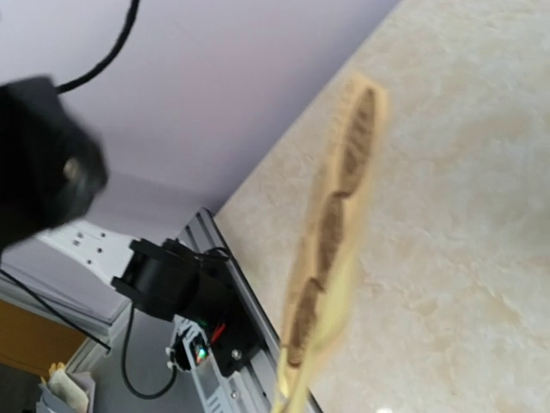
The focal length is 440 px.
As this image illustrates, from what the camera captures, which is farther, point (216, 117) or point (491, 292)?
point (216, 117)

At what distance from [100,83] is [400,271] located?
472mm

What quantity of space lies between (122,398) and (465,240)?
0.55 meters

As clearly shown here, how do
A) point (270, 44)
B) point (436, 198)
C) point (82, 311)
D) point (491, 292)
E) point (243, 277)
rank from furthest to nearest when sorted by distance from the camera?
point (82, 311), point (270, 44), point (243, 277), point (436, 198), point (491, 292)

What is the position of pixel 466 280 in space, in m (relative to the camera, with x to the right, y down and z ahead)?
(0.172, 0.065, 0.365)

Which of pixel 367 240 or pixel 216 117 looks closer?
pixel 367 240

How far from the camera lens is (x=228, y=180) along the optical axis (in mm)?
741

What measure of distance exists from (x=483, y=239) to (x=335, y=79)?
1.240ft

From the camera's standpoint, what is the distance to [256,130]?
716 mm

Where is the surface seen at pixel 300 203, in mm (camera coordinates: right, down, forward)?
(39, -4, 576)

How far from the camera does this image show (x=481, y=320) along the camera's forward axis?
0.34 meters

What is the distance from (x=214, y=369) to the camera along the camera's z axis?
526 millimetres

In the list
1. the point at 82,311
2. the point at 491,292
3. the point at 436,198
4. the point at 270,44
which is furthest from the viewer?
the point at 82,311

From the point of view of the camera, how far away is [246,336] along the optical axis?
0.51 metres

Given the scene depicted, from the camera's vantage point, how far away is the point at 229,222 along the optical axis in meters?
0.67

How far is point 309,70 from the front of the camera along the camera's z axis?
0.70m

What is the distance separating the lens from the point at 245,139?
717 mm

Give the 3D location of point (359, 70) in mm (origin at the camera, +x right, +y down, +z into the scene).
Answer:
(132, -201, 628)

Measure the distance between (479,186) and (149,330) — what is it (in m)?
0.53

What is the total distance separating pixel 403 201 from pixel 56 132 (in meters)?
0.38

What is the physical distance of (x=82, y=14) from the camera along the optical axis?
0.53 m

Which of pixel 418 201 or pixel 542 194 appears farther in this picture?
pixel 418 201

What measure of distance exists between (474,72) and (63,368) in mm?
808
